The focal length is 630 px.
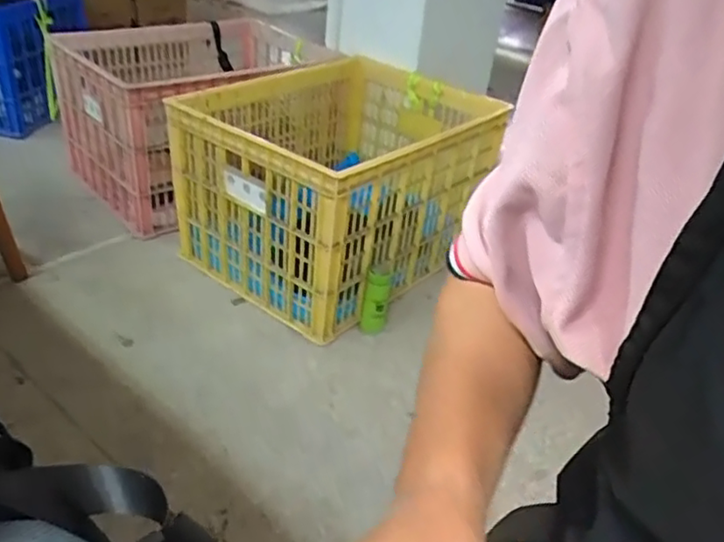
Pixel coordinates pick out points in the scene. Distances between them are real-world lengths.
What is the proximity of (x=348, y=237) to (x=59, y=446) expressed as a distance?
0.828 metres

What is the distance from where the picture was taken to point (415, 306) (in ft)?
6.246

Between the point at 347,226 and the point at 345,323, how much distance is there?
0.306 meters

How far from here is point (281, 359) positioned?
67.70 inches

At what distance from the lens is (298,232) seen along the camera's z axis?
62.72 inches

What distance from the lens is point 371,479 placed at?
1.412 meters

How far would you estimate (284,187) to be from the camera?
157.4 cm

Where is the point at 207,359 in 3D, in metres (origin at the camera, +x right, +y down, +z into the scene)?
(-0.408, 0.234, 1.662)

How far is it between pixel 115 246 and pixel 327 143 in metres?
0.802

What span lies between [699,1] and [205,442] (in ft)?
4.967

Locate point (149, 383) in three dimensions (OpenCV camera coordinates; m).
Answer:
(-0.532, 0.281, 1.578)

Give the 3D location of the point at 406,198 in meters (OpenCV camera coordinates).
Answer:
(0.120, -0.195, 1.718)

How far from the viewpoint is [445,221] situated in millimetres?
1983

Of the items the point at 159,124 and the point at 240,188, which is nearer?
the point at 240,188

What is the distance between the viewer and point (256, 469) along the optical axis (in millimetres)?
1435

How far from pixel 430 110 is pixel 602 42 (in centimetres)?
192.9

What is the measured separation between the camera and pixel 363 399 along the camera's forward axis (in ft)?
4.998

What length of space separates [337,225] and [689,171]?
51.79 inches

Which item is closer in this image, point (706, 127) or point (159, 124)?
point (706, 127)

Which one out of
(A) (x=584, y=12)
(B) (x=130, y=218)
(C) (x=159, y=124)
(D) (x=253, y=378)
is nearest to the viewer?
(A) (x=584, y=12)

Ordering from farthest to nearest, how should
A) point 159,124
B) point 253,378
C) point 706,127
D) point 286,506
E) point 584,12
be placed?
point 159,124
point 253,378
point 286,506
point 584,12
point 706,127

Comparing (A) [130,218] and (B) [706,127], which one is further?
(A) [130,218]

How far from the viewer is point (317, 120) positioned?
6.934ft
